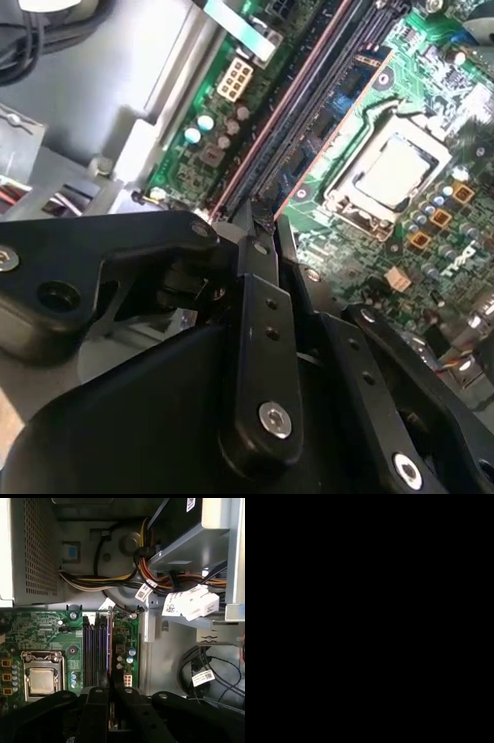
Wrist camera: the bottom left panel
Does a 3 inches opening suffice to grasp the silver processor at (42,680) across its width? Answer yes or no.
Yes.
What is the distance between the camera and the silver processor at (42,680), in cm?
24.9 centimeters.
